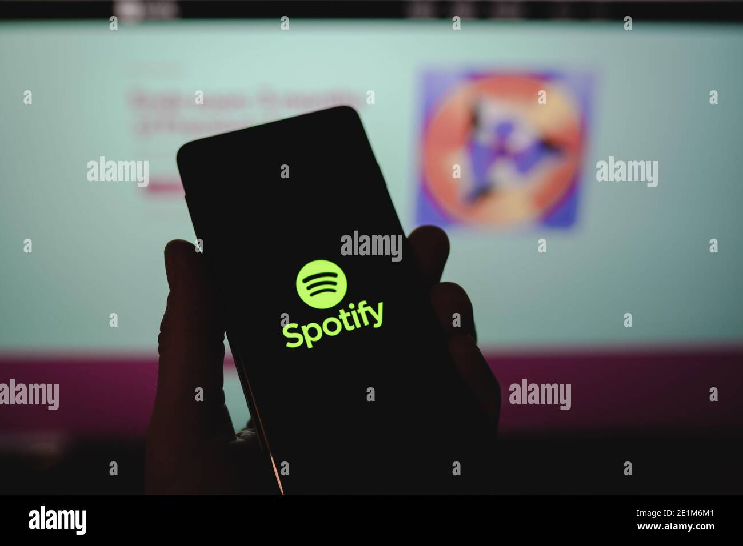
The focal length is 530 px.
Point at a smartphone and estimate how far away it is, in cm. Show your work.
Position in the image: (331, 314)
Opposite edges: (248, 130), (411, 493)
Size in the image = sqrt((411 - 248)^2 + (493 - 130)^2) = 398 px
Physical size ≈ 14.5 cm
Distance = focal length * physical size / size in the image = 530 * 14.5 / 398 = 19.3 cm
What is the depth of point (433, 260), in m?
0.226
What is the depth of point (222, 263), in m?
0.195
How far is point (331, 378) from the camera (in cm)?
18.9
